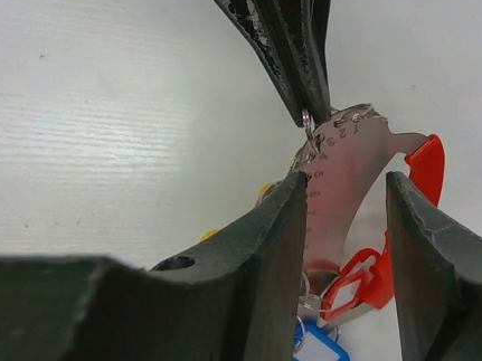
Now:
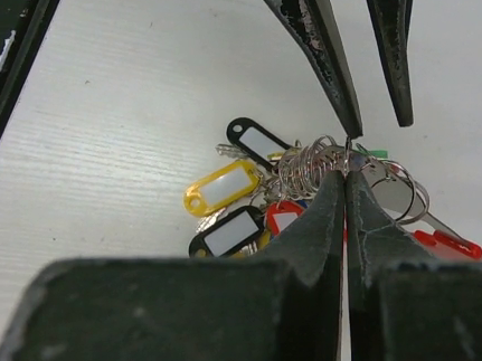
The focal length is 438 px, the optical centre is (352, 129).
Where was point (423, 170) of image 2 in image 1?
[413, 121]
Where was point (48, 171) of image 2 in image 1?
[11, 156]
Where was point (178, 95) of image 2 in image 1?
[144, 63]
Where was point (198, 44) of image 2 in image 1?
[160, 5]
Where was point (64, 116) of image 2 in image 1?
[21, 96]
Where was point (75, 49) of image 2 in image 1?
[24, 21]
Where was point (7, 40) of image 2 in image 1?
out of view
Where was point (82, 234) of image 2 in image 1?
[56, 218]
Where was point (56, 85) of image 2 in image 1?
[8, 62]
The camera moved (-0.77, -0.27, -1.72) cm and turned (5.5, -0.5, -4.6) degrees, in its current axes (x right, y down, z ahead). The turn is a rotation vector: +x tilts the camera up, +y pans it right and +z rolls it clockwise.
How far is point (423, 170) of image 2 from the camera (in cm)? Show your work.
Match in image 1: (413, 121)
Lens distortion: small
Corrected for the turn = (413, 121) rotated by (-5.5, 0.5, 4.6) degrees = (416, 168)
Parallax in x = 416 - 423 = -7 px, too small to triangulate
Depth by eye: about 32.0 cm
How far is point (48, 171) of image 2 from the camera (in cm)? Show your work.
Match in image 1: (11, 156)
Lens distortion: small
Corrected for the turn = (11, 156) rotated by (-5.5, 0.5, 4.6) degrees = (12, 171)
Parallax in x = 12 - 48 = -36 px
Pixels from centre = 12 - 352 = -340 px
Depth = (focal length * move right - pixels from centre * move ahead) / parallax = (438 * (-0.77) - (-340) * (-1.72)) / (-36) = (-337.26 - 584.8) / (-36) = -922.06 / (-36) = 25.6 cm
